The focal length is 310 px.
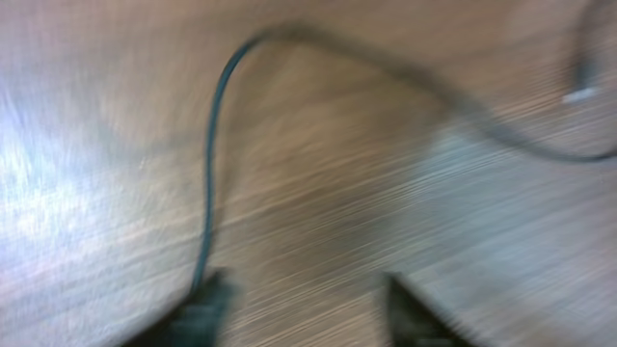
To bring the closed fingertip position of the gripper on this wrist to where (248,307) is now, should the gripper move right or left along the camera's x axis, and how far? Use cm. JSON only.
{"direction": "left", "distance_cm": 3.6}

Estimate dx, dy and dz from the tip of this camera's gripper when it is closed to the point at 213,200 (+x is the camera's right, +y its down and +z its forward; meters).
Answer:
(-0.054, -0.018, 0.086)

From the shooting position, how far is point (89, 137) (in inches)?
6.42

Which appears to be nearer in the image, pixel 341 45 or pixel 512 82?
pixel 341 45

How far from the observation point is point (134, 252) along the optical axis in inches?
6.82

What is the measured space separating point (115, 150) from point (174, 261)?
6.9 centimetres

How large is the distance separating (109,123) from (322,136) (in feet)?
0.386

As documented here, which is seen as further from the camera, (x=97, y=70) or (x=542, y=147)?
(x=542, y=147)

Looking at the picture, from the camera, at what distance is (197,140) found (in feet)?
0.577

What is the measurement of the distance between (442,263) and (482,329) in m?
0.067

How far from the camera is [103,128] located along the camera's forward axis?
0.539ft

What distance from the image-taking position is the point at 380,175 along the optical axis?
204 mm

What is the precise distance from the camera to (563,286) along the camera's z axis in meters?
0.252

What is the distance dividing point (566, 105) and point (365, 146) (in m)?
0.168

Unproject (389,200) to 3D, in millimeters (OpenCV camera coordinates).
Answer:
(54, 17, 208)

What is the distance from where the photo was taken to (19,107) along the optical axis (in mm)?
155

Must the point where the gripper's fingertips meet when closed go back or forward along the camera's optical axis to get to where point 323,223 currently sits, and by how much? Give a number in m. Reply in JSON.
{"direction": "forward", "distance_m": 0.103}

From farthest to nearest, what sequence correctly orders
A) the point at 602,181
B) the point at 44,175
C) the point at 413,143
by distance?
the point at 602,181 → the point at 413,143 → the point at 44,175

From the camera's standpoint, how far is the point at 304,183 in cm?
19.3

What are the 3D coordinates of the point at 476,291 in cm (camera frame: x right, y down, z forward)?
(12.5, 8.7, 23.1)

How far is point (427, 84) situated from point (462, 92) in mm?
28

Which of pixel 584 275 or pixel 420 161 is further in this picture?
pixel 584 275

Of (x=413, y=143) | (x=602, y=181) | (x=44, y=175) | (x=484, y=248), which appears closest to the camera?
(x=44, y=175)

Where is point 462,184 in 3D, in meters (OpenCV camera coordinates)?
(0.108, 0.007, 0.220)

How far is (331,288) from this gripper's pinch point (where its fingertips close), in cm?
11.6

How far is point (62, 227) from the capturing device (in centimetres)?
16.4

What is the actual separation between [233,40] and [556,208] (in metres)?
0.267
